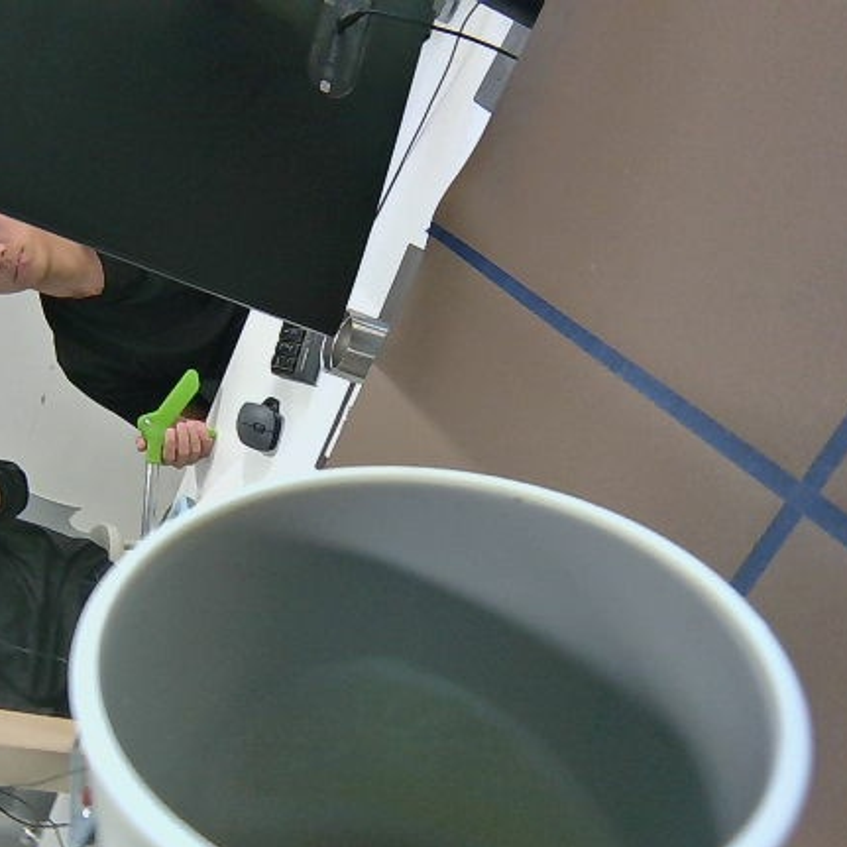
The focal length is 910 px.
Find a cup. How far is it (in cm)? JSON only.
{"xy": [394, 706], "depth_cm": 15.6}
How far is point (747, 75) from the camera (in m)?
0.437
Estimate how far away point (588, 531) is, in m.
0.134
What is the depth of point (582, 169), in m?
0.540
